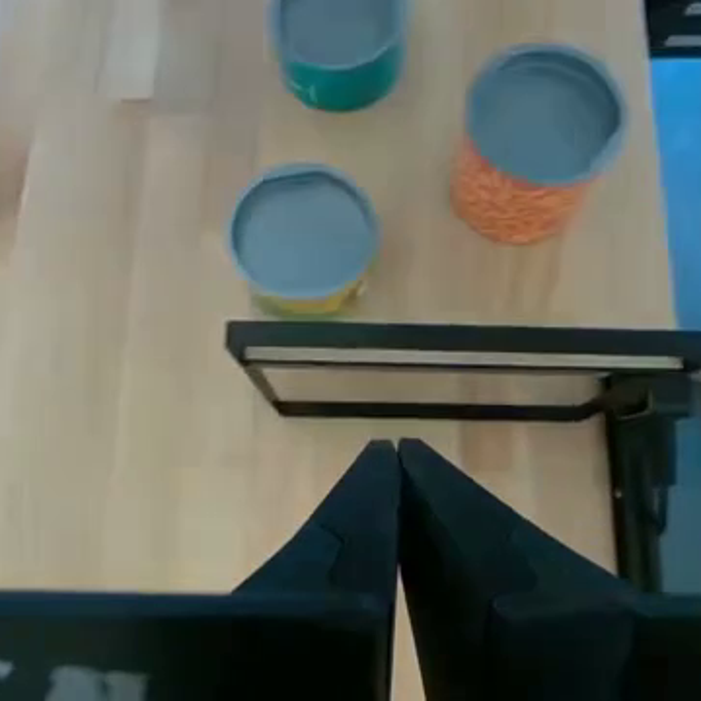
<question>Before the grasp: does the yellow-labelled can fit within a 0.09 m grip aperture? True or false?</question>
<answer>true</answer>
<question>Let me know the depth of the dark frame bar. (in metres) Number only.</question>
<answer>0.258</answer>
